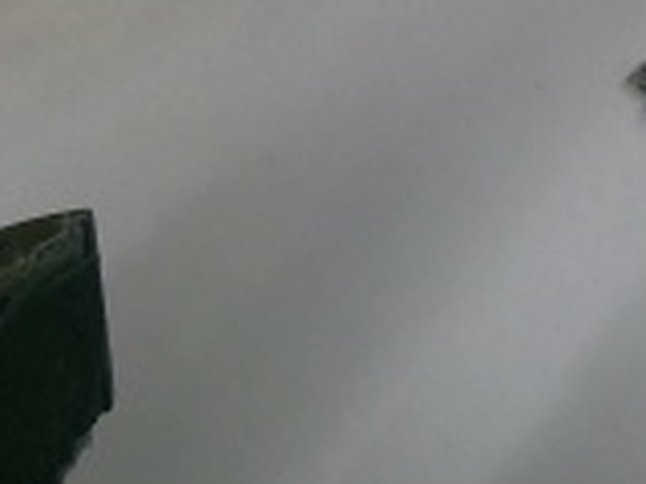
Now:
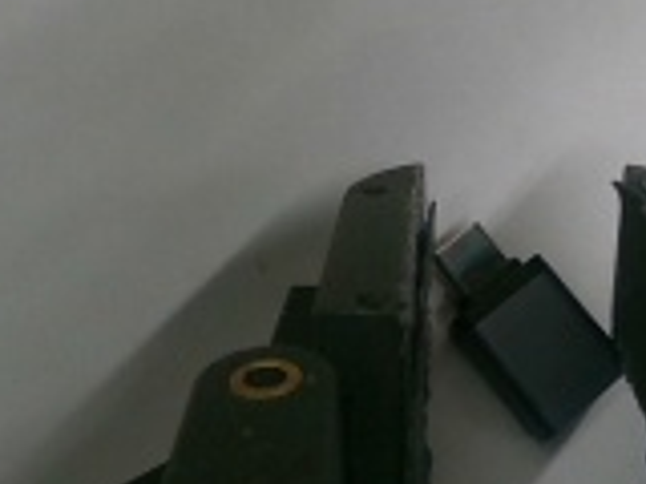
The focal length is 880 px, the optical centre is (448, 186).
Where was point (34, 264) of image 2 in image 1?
[410, 88]
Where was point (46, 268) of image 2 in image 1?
[417, 90]
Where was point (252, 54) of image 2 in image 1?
out of view
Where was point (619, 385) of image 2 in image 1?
out of view
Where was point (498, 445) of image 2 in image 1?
out of view
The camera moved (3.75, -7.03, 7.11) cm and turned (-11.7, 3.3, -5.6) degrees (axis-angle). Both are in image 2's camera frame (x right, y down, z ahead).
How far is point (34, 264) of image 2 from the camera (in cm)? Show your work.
Match in image 1: (410, 88)
Lens distortion: small
Without the rotation = (410, 88) rotated by (11.7, -3.3, 5.6) degrees = (375, -107)
Parallax in y = -107 - 264 = -371 px
Pixels from centre = -107 - 186 = -293 px
Depth = (focal length * move down - pixels from centre * move ahead) / parallax = (880 * (-7.03) - (-293) * 7.11) / (-371) = (-6186.4 - (-2083.23)) / (-371) = -4103.17 / (-371) = 11.1 cm
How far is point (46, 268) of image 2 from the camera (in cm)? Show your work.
Match in image 1: (417, 90)
Lens distortion: small
Without the rotation = (417, 90) rotated by (11.7, -3.3, 5.6) degrees = (383, -104)
Parallax in y = -104 - 268 = -372 px
Pixels from centre = -104 - 186 = -290 px
Depth = (focal length * move down - pixels from centre * move ahead) / parallax = (880 * (-7.03) - (-290) * 7.11) / (-372) = (-6186.4 - (-2061.9)) / (-372) = -4124.5 / (-372) = 11.1 cm
